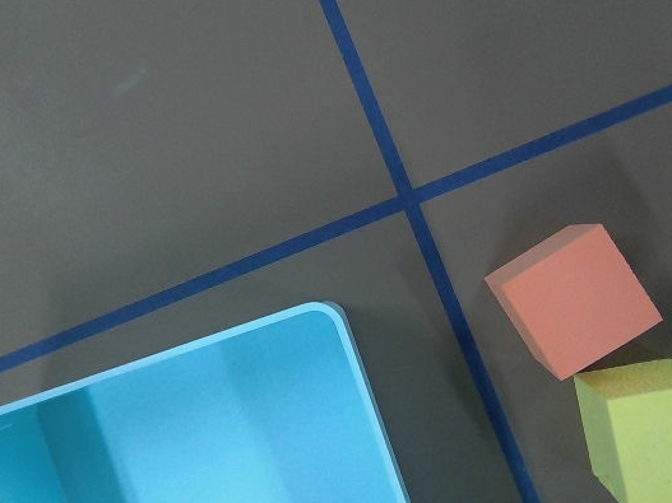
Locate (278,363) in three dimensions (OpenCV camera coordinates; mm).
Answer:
(-37, 73, 385)

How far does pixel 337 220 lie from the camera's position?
14.99 inches

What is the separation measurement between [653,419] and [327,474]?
0.195 metres

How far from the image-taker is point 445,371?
1.242ft

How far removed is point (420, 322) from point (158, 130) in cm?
21.2

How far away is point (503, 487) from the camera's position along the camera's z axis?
1.243 ft

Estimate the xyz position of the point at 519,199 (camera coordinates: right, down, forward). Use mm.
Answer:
(115, -33, 371)

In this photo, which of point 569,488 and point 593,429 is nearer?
point 593,429

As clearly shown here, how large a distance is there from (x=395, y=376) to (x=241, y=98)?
20.5 centimetres

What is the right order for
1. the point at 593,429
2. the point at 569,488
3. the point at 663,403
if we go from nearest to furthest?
1. the point at 663,403
2. the point at 593,429
3. the point at 569,488

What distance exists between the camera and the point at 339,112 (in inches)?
14.89

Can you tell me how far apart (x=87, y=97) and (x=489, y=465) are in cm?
35.5

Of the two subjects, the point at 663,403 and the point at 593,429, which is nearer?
the point at 663,403

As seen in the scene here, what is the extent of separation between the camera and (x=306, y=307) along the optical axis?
28.4cm

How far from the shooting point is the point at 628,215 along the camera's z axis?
36.6 cm

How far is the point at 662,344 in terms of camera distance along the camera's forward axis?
1.204 ft

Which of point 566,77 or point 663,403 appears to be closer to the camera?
point 663,403

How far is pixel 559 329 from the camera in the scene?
31.5cm

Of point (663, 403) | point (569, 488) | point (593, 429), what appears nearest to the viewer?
point (663, 403)

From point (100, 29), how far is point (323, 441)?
1.010 feet

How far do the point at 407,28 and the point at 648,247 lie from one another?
0.664 feet

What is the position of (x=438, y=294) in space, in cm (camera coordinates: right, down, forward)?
(6.5, 2.8, 37.7)

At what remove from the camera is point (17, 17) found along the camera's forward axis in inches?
15.49
